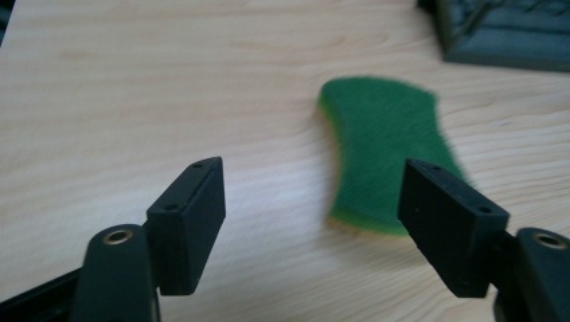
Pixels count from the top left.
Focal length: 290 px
The point at x=500, y=74 is at a depth of 25.5 cm.
The distance from the camera to the point at x=86, y=204 is 14.8 cm.
The camera depth at the point at x=211, y=27 is 23.9 cm.
Along the camera's viewing axis, the point at x=297, y=116 is 19.8 cm out.
The point at x=69, y=247 sits 13.6 cm from the camera.
In this image, the depth of the point at x=78, y=264 is roughly 13.3 cm.
The point at x=211, y=27 and the point at x=69, y=247 are 18.8 cm apart.
